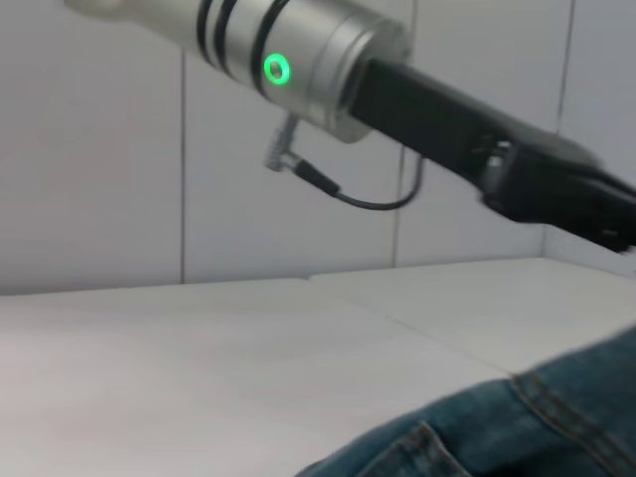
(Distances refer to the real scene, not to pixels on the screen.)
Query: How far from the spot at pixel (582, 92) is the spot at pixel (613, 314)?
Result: Close to 0.464 m.
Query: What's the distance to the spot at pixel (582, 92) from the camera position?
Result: Somewhere near 1.117 m.
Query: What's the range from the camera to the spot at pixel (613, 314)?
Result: 0.853 m.
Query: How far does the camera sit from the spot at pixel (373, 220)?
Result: Around 1.003 m.
